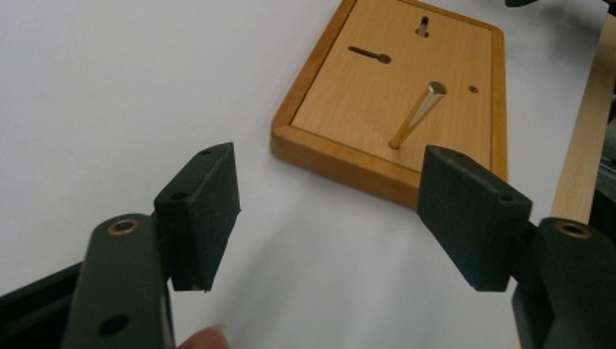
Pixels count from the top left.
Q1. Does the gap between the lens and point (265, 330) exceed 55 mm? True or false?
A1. true

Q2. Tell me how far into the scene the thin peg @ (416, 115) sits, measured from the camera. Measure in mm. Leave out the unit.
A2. 140

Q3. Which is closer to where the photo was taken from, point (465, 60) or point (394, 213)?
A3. point (394, 213)

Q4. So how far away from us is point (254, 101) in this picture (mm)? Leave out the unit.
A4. 194

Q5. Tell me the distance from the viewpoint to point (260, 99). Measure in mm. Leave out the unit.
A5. 196

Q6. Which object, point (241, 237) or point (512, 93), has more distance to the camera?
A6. point (512, 93)

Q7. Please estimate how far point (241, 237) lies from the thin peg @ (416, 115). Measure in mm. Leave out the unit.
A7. 96

